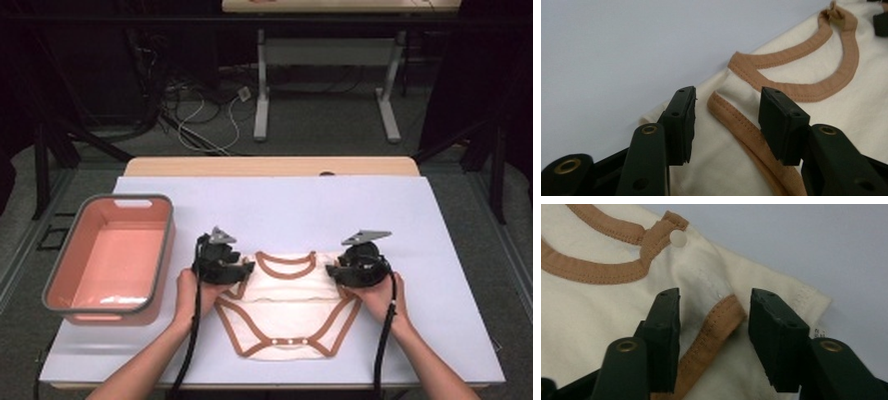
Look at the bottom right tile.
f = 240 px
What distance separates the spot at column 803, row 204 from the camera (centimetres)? Roughly 14.7 cm
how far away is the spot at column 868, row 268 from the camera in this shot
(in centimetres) Roughly 12.9 cm
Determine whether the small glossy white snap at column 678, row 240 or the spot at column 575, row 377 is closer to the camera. The spot at column 575, row 377
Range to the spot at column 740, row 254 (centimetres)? Roughly 13.2 cm
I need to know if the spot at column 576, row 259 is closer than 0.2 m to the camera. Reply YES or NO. YES
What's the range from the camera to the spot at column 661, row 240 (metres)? Roughly 0.113 m
